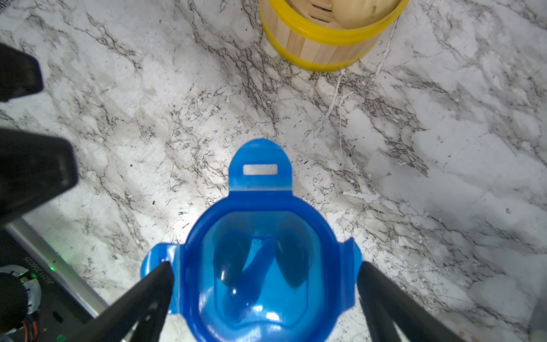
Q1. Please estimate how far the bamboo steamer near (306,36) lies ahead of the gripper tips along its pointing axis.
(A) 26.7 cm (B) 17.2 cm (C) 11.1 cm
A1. B

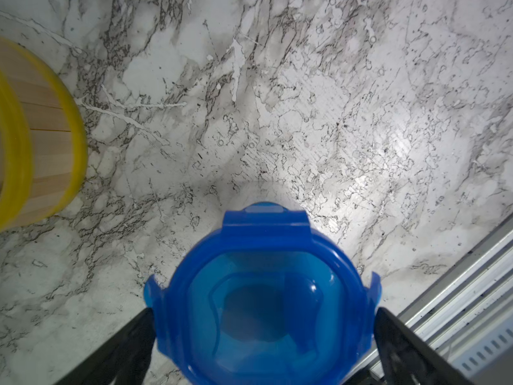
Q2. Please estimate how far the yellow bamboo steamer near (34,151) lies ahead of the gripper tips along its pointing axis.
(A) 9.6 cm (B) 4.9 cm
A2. A

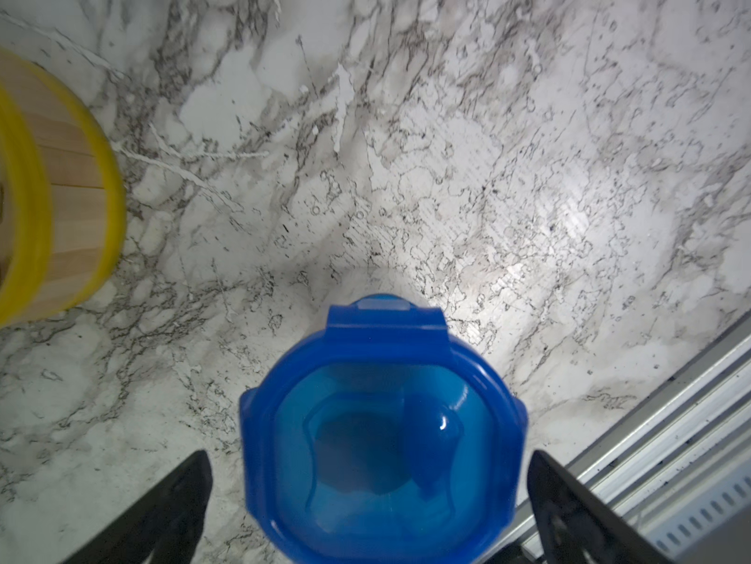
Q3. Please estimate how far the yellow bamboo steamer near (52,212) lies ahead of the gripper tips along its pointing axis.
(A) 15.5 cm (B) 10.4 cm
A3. B

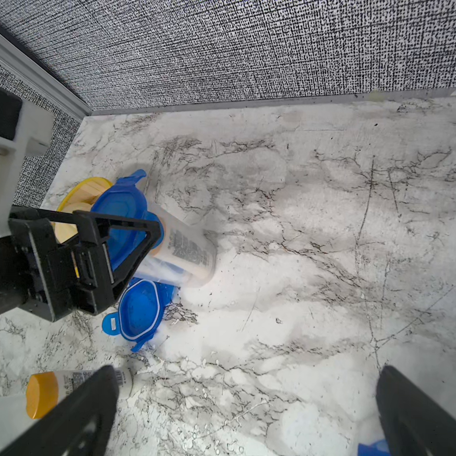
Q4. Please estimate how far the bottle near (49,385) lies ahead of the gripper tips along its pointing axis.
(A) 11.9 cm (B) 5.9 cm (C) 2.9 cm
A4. A

